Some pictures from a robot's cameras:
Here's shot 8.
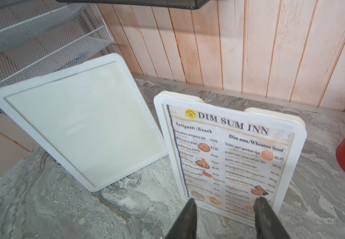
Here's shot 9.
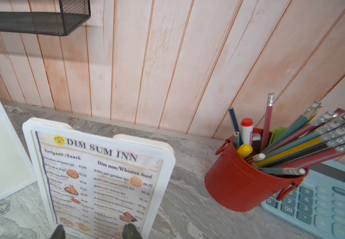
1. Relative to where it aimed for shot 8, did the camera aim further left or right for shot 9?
right
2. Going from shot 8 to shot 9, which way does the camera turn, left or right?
right
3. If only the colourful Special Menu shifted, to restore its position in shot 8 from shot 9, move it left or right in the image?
right
